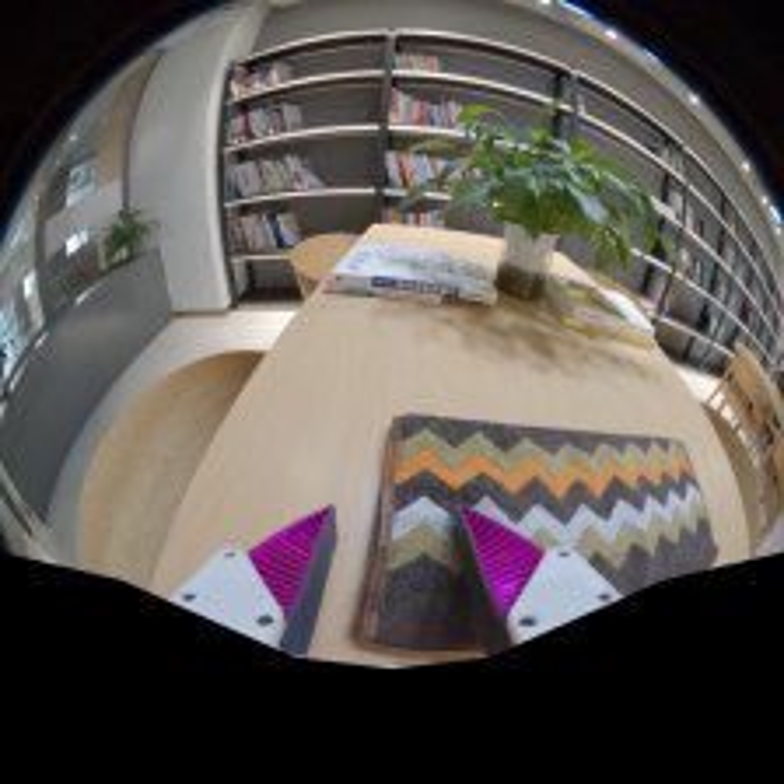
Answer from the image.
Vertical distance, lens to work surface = 20.1 centimeters
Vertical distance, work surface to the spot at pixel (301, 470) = 0.0 centimeters
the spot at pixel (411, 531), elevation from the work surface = 1.8 centimeters
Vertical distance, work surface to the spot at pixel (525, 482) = 1.6 centimeters
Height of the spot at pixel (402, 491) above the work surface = 1.7 centimeters
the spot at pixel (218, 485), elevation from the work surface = 0.0 centimeters
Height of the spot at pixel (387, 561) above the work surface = 1.9 centimeters
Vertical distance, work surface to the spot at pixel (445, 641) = 1.8 centimeters
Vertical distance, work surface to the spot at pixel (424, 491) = 1.7 centimeters
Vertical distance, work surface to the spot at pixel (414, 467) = 1.7 centimeters
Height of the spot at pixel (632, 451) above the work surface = 1.7 centimeters
